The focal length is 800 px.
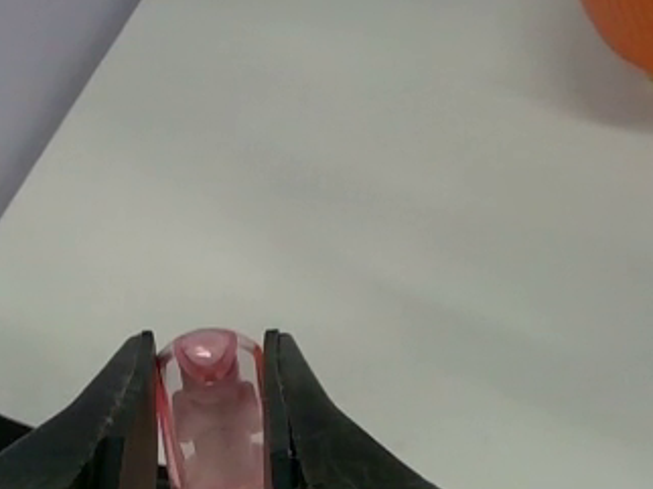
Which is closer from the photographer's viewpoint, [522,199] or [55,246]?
[522,199]

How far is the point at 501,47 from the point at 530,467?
24.8cm

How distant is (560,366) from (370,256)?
129 millimetres

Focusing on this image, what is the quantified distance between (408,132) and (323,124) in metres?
0.068

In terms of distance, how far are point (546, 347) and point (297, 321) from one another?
5.76 inches

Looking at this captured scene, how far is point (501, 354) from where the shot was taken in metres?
0.396

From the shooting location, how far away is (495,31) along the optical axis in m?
0.494

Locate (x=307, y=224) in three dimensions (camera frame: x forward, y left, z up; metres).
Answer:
(0.502, 0.013, 0.013)

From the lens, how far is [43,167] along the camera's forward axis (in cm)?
70.6

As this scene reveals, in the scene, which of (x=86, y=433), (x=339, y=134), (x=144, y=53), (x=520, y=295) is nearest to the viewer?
(x=86, y=433)

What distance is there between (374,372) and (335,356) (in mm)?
28

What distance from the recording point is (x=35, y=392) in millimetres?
567

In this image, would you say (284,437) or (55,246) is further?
(55,246)

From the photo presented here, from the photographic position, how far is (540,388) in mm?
378

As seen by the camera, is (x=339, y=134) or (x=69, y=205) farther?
(x=69, y=205)

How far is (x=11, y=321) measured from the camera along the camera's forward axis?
621mm

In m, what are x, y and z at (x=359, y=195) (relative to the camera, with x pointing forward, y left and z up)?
(0.490, -0.019, 0.029)

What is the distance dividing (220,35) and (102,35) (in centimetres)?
16.4

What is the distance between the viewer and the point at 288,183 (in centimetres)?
52.6

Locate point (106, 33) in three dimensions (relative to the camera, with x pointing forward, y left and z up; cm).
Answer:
(75.0, 21.0, 20.2)

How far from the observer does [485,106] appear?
18.60 inches

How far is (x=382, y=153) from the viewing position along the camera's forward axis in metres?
0.497

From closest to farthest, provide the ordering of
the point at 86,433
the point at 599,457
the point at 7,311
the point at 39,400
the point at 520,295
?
the point at 86,433, the point at 599,457, the point at 520,295, the point at 39,400, the point at 7,311
